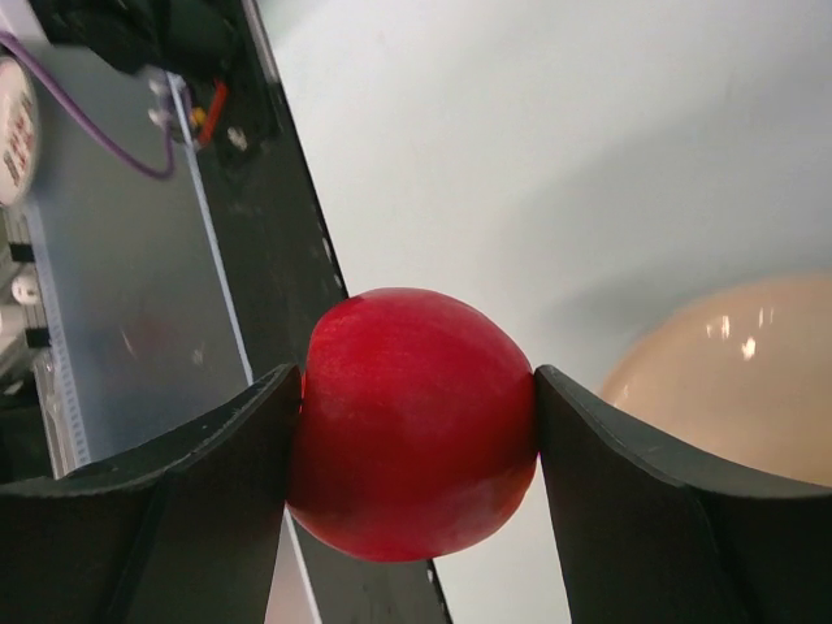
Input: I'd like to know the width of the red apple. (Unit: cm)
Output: 5.8 cm.
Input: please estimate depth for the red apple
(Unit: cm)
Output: 11.5 cm.
